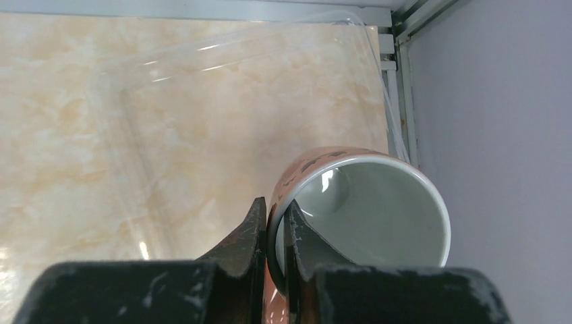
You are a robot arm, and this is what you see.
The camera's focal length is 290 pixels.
Input: I'd like the distance from the camera to the point at (506,170).
A: 147 mm B: 378 mm C: 235 mm
Output: C
Input: Q: distance between the point at (345,208) and the point at (324,124)?
A: 107 mm B: 181 mm
Output: A
Input: Which sits closer to the camera, the point at (30,236) or the point at (369,198), in this frame?
A: the point at (30,236) B: the point at (369,198)
Output: B
Input: distance from the point at (369,198) to the point at (30,236)?
A: 255 mm B: 150 mm C: 435 mm D: 741 mm
Output: A
Input: Measure the straight-line distance from the point at (138,169) to the point at (472,229).
A: 178 mm B: 305 mm C: 103 mm D: 525 mm
Output: B
Input: Find which of the point at (472,229) and the point at (345,208) lies farther from the camera.
A: the point at (472,229) B: the point at (345,208)
Output: A
Input: what depth is the point at (138,169) at
A: 424 mm B: 242 mm
Output: B
